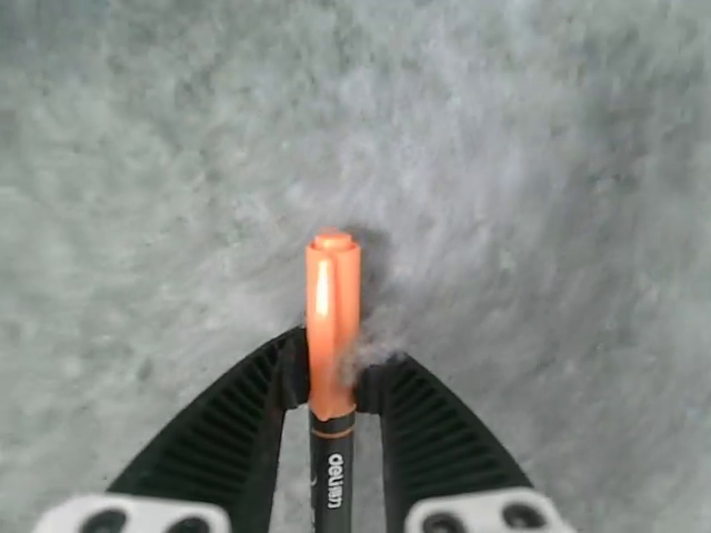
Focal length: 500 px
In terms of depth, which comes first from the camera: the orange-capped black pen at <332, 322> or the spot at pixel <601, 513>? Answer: The orange-capped black pen at <332, 322>.
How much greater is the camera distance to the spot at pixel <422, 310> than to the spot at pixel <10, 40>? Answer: 35 mm.
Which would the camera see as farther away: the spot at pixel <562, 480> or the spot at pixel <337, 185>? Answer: The spot at pixel <562, 480>.
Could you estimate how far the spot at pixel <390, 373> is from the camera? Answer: 115 mm.
